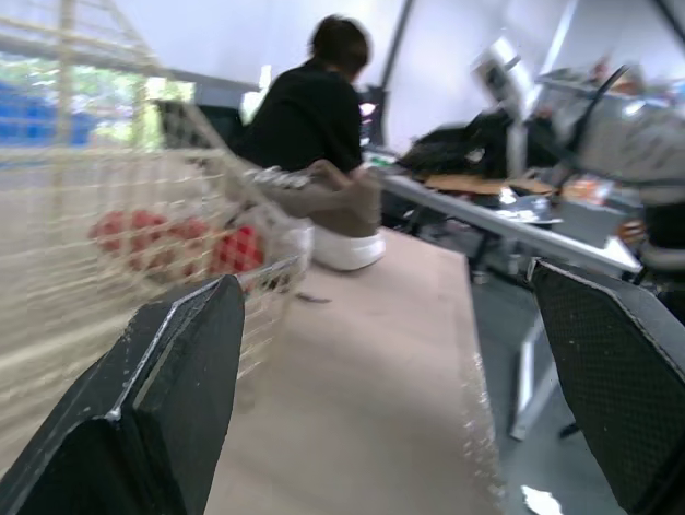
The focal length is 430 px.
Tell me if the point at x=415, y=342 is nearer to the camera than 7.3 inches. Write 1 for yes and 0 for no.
0
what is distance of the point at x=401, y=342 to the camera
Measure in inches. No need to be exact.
Roughly 15 inches
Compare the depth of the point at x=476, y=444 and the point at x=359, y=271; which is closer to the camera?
The point at x=476, y=444
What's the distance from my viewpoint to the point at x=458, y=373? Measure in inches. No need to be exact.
Roughly 14 inches
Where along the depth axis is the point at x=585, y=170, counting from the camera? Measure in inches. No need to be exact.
Roughly 13 inches
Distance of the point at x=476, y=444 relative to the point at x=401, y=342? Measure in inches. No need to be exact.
Roughly 5 inches
